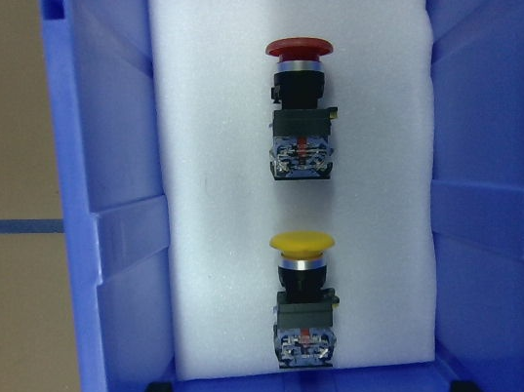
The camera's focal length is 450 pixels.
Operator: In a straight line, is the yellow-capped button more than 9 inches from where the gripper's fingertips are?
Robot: No
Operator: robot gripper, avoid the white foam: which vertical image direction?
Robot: Down
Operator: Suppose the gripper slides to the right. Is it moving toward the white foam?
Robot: No
